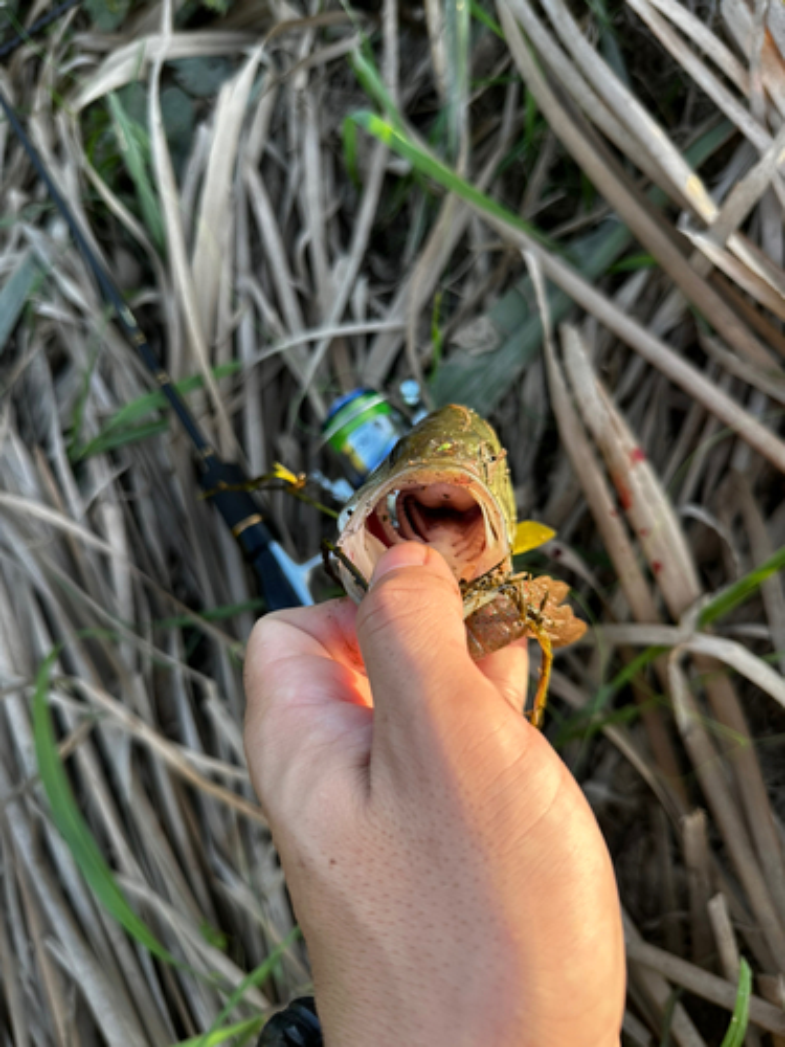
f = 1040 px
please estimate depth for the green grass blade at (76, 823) About 42.9 cm.
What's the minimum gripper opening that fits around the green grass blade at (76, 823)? About 1.0 cm.
